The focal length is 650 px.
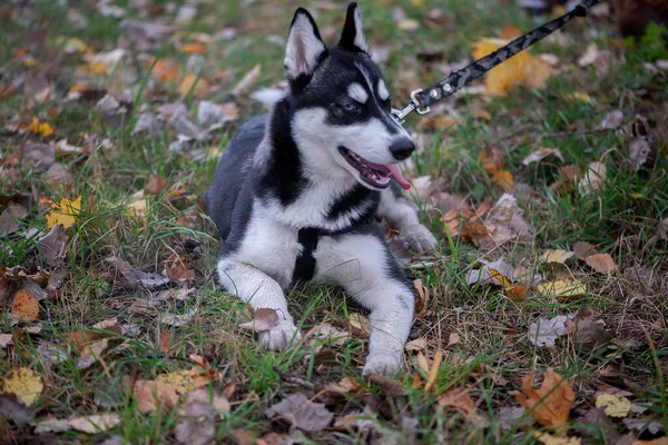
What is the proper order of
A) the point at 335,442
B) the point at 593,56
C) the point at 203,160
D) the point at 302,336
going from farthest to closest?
1. the point at 593,56
2. the point at 203,160
3. the point at 302,336
4. the point at 335,442

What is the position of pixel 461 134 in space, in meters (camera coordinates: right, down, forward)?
(0.91, -0.63, 4.61)

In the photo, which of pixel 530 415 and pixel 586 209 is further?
pixel 586 209

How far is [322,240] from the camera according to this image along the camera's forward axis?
3184 millimetres

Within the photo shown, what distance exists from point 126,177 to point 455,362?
2558mm

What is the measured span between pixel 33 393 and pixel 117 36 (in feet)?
16.7

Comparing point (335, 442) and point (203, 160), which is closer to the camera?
point (335, 442)

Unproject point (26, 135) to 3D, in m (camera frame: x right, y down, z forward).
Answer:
(-2.16, -0.61, 4.52)

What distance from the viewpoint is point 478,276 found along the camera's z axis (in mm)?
3250

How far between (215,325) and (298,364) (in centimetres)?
44

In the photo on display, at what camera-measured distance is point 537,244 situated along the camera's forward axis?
3756 millimetres

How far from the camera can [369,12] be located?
22.3 ft

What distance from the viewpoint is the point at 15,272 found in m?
3.01

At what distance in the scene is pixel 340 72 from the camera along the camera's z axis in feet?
10.2

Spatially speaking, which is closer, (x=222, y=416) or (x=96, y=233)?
(x=222, y=416)

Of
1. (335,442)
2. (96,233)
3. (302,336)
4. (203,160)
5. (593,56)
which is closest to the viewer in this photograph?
(335,442)

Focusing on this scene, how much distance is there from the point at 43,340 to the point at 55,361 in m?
0.20

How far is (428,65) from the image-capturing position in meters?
5.80

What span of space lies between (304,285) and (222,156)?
3.98 ft

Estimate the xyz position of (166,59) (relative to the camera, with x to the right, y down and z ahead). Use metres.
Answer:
(-1.62, -1.57, 6.23)

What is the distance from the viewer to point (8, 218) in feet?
11.3

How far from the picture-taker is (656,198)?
12.0 ft

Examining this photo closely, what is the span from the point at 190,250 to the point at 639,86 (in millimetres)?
3458
